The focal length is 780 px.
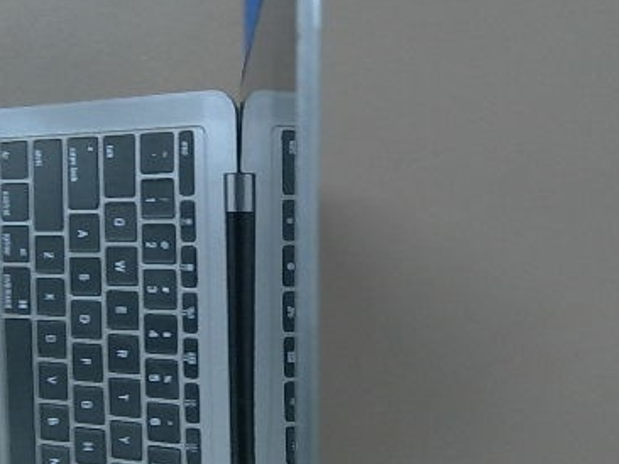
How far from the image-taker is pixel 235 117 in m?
0.259

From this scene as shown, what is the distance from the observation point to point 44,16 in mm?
395

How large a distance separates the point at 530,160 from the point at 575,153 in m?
0.023

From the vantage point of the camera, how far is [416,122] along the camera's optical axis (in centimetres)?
40.5

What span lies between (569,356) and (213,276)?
227 mm

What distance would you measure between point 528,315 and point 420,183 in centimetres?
8.7

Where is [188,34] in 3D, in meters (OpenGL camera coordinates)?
(-0.062, 0.100, -0.399)

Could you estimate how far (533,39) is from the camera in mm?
406

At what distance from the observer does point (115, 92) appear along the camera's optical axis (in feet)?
1.304

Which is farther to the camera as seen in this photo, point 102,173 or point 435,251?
point 435,251

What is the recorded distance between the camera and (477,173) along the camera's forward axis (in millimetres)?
406

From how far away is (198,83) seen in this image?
400mm

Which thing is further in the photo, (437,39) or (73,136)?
(437,39)

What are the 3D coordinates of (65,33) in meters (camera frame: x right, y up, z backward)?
(-0.124, 0.101, -0.396)

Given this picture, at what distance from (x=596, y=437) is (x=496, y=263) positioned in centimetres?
10.3

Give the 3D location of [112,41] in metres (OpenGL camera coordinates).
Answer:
(-0.100, 0.097, -0.397)

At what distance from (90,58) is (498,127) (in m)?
0.209

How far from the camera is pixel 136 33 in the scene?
0.398 metres

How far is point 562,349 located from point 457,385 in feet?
0.182

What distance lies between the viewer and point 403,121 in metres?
0.405
